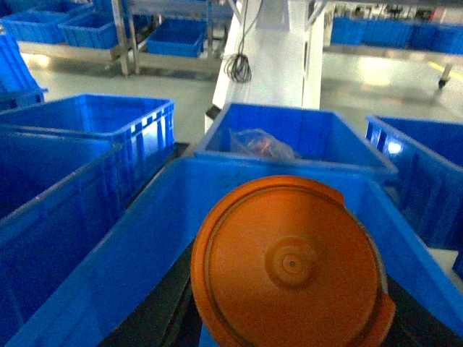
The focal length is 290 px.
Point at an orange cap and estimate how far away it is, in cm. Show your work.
Pixel: (286, 269)
Endpoints: (192, 261), (380, 261)
Apparent size = 380 - 192 = 188 px
Actual size ~ 4.3 cm
Distance = focal length * actual size / apparent size = 290 * 4.3 / 188 = 6.6 cm
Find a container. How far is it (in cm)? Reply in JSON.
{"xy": [328, 146], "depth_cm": 88.6}
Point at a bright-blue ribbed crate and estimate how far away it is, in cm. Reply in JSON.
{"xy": [84, 312], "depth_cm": 23.8}
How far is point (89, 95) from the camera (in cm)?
94.8
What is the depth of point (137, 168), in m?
0.69
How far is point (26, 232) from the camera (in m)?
0.32
